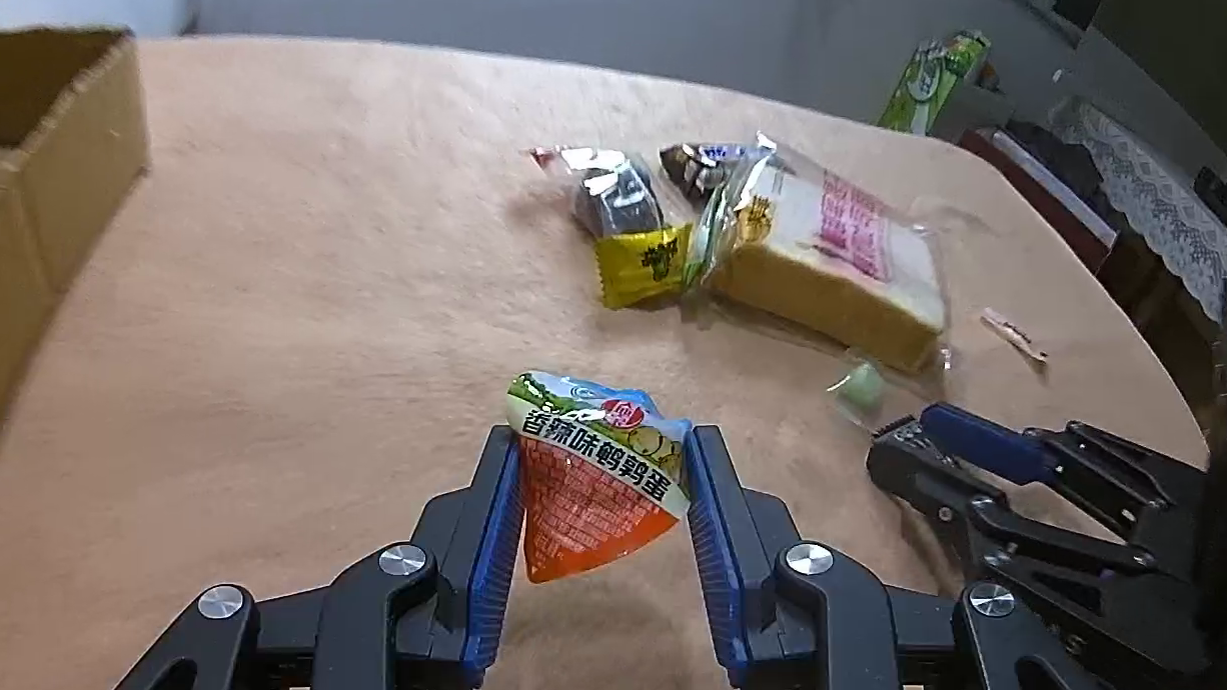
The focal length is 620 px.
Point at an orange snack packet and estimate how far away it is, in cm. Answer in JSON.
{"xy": [593, 491], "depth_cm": 10.5}
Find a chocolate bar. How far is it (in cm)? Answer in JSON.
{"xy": [704, 156], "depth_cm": 31.0}
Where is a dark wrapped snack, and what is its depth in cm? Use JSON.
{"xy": [619, 196], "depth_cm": 25.1}
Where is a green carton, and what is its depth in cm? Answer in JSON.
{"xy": [934, 86], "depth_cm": 91.1}
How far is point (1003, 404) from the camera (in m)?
0.255
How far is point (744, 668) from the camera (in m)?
0.064
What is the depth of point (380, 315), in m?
0.200
